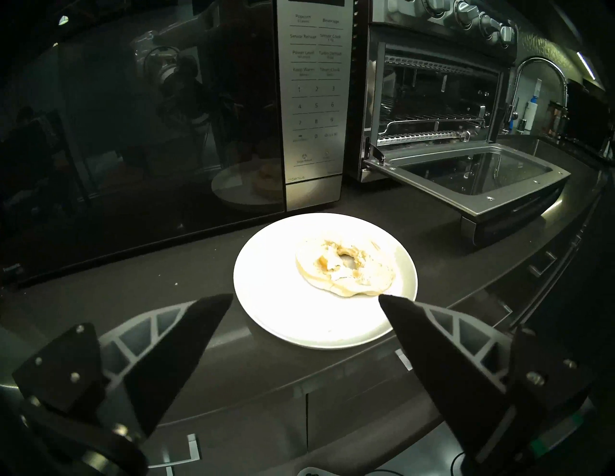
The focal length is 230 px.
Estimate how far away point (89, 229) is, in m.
0.228
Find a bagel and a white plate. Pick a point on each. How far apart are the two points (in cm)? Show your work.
Bagel: pixel (323, 263), depth ≈ 23.2 cm
White plate: pixel (308, 316), depth ≈ 21.0 cm
Difference in the image plane ≈ 4.8 cm
Depth difference = 23.2 - 21.0 = 2.2 cm
Distance = sqrt(difference in the image plane^2 + depth difference^2) = sqrt(4.8^2 + 2.2^2) = 5.3 cm
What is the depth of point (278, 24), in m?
0.194
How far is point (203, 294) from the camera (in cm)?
23.3
